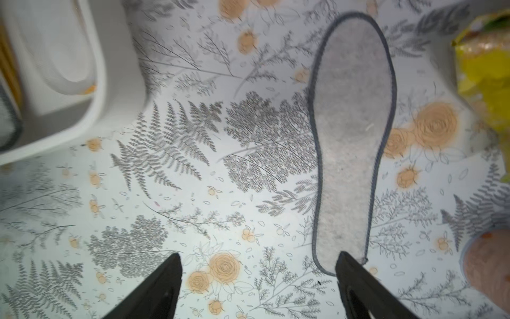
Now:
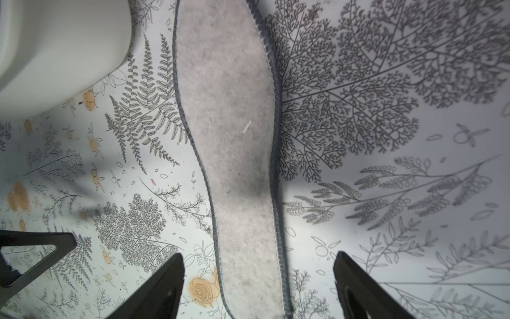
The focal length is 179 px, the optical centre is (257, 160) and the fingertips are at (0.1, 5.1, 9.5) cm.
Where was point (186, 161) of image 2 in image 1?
[186, 186]
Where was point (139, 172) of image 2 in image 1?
[143, 197]
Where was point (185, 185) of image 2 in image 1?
[185, 203]
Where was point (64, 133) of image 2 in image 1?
[59, 171]
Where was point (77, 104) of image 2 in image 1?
[79, 146]
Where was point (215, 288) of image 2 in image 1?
[210, 275]
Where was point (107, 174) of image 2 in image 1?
[108, 202]
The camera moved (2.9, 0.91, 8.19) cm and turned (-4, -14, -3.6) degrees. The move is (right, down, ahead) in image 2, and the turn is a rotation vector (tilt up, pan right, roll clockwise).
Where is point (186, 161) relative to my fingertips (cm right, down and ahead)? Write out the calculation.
Same point in image 1: (186, 186)
Lens distortion: small
Corrected for the turn = (186, 186) rotated by (4, 14, 3.6) degrees = (232, 169)
Shift in x = 232 - 186 = 46 px
Pixels from centre = 232 - 257 = -25 px
Depth = (focal length · move right - pixels from centre · move ahead) / shift = (179 · 2.9 - (-25) · 8.19) / 46 = (519.1 - (-204.75)) / 46 = 723.85 / 46 = 15.7 cm
Right of the camera = (x - centre x) · depth / focal length = (186 - 257) · 15.7 / 179 = -6.2 cm
Down from the camera = (y - centre y) · depth / focal length = (161 - 160) · 15.7 / 179 = 0.1 cm
From the fingertips = (right, down, depth) - fingertips = (-6.2, 0.1, 15.7) - (0.1, 5.1, 9.5) = (-6.3, -5.0, 6.2) cm
Is that point where the fingertips would close? no
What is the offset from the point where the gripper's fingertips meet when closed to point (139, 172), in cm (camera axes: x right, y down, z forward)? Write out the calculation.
Same point in image 1: (143, 197)
Lens distortion: small
Corrected for the turn = (143, 197) rotated by (4, 14, 3.6) degrees = (196, 176)
Shift in x = 196 - 139 = 57 px
Pixels from centre = 196 - 257 = -61 px
Depth = (focal length · move right - pixels from centre · move ahead) / shift = (179 · 2.9 - (-61) · 8.19) / 57 = (519.1 - (-499.59)) / 57 = 1018.69 / 57 = 17.9 cm
Right of the camera ≈ -11.8 cm
Down from the camera ≈ 1.0 cm
From the fingertips = (right, down, depth) - fingertips = (-11.8, 1.0, 17.9) - (0.1, 5.1, 9.5) = (-11.9, -4.1, 8.4) cm
Is that point where the fingertips would close? no
